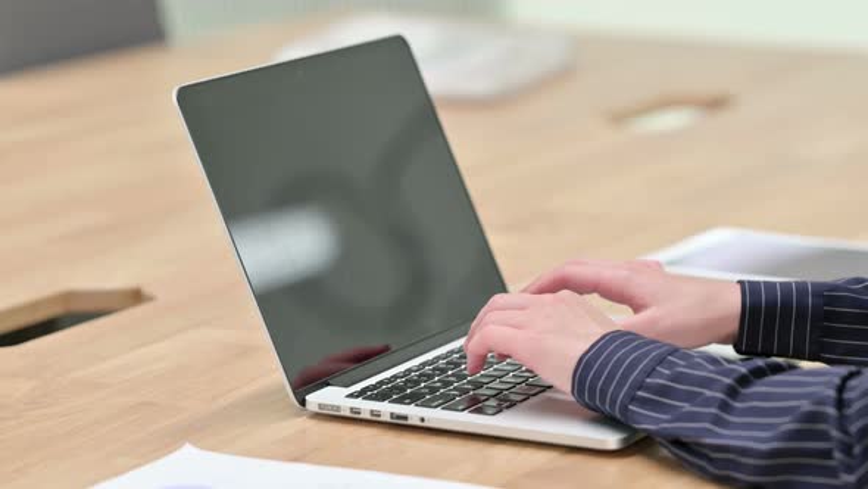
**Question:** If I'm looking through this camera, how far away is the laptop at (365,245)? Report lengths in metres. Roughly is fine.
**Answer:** 1.7

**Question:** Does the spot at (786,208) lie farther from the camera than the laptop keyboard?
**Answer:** yes

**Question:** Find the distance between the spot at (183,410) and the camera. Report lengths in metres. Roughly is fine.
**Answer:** 1.6

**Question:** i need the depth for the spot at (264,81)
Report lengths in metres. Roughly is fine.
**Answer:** 1.7

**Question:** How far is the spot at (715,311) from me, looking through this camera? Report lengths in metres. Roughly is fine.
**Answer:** 1.6

